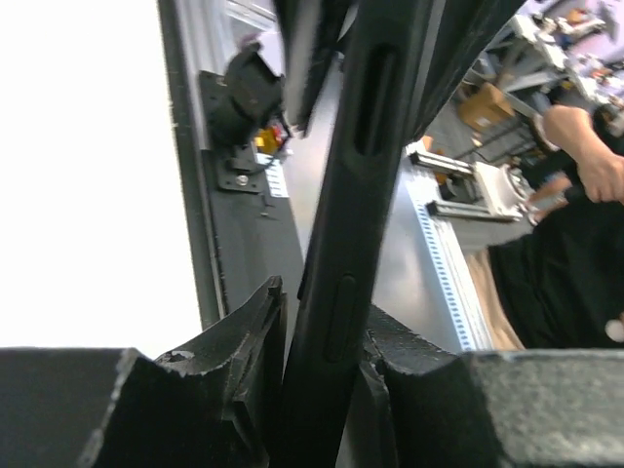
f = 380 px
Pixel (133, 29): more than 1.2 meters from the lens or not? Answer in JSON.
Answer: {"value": false}
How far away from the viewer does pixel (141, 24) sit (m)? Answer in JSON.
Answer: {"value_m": 0.544}
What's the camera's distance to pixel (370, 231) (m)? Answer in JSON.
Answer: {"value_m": 0.077}
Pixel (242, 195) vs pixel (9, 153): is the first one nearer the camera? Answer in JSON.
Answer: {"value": false}
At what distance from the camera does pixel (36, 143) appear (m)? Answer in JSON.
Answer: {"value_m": 0.387}
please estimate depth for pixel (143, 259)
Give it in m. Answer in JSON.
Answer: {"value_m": 0.409}
